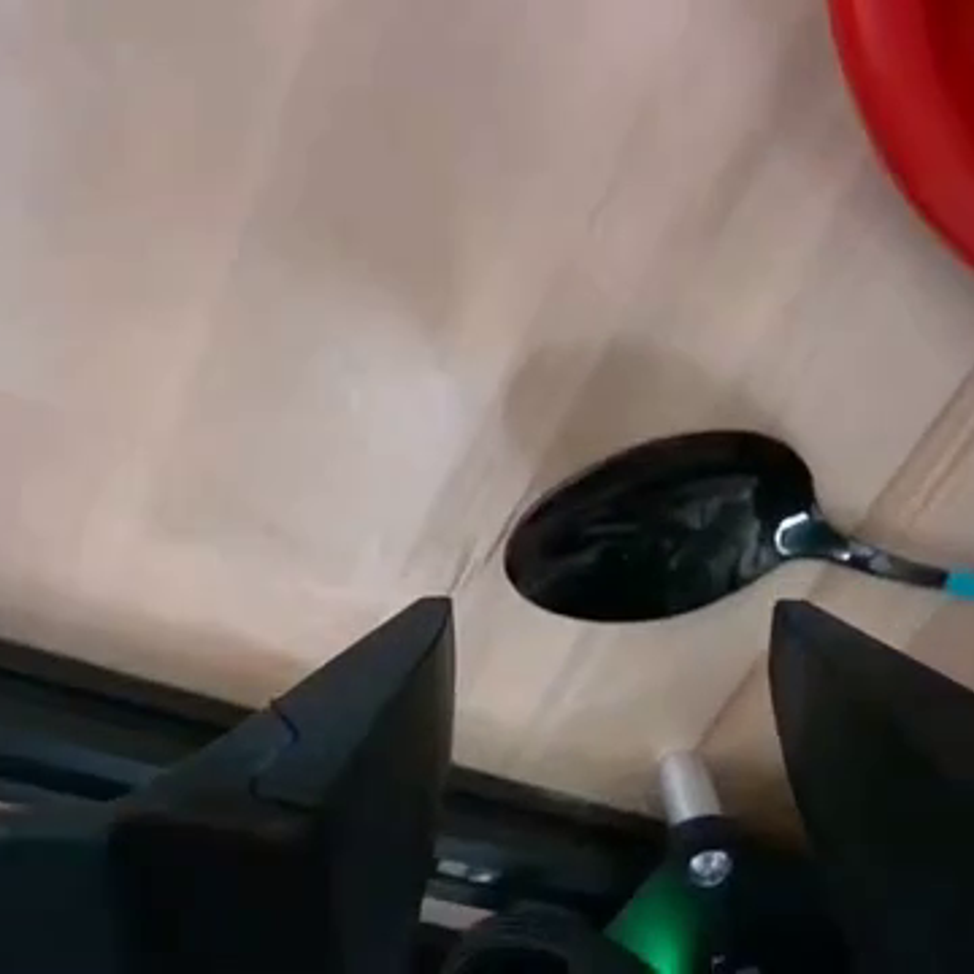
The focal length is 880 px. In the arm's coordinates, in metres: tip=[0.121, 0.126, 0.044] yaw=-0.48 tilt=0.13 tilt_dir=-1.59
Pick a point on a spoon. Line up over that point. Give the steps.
Spoon: at (669, 526)
Where the gripper would land: (595, 507)
Error right in the image: about 0.013 m
Error up in the image: about -0.005 m
Image right, in the arm's axes = (cos(yaw), sin(yaw)) = (cos(-0.48), sin(-0.48)) = (0.887, -0.462)
Image up, in the arm's axes = (-sin(yaw), cos(yaw)) = (0.462, 0.887)
Move = error right * image right + error up * image up = 0.013 * (0.887, -0.462) + (-0.005) * (0.462, 0.887) = (0.009, -0.010) m
New position = tip + move = (0.121, 0.126) + (0.009, -0.010) = (0.130, 0.116) m
Distance to move = sqrt(0.009^2 + (-0.010)^2) = 0.013 m
Lined up before the move (within 0.02 m)? 0.013 < 0.02, so yes
